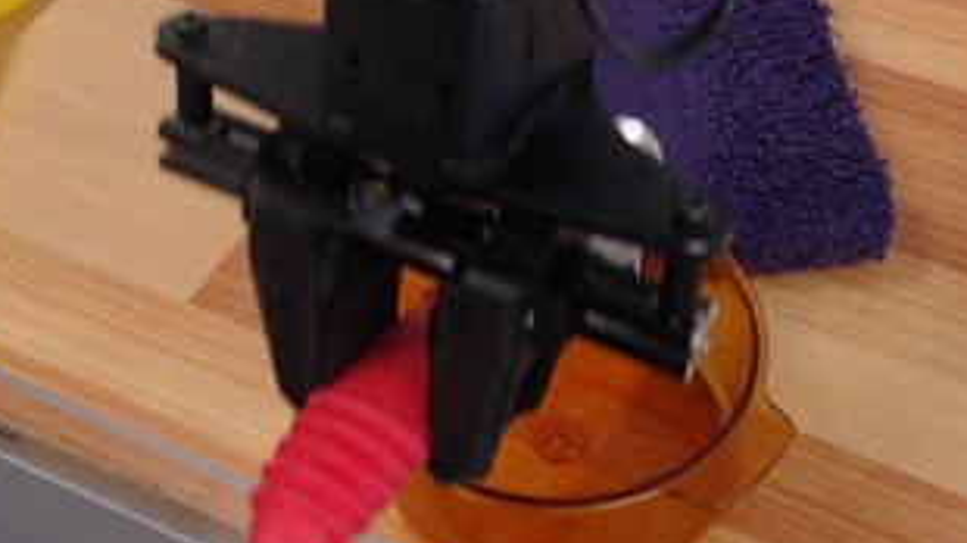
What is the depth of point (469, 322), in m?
0.301
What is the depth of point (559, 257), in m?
0.301
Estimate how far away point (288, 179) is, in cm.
31.0
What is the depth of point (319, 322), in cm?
32.3
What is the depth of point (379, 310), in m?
0.345
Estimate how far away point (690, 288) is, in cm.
29.4
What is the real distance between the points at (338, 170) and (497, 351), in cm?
4.3
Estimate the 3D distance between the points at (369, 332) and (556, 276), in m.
0.056
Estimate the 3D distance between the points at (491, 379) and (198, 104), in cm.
7.0
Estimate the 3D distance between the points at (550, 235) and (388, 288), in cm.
5.7
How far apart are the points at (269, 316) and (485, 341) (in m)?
0.044
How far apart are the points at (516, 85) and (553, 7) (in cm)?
1.4
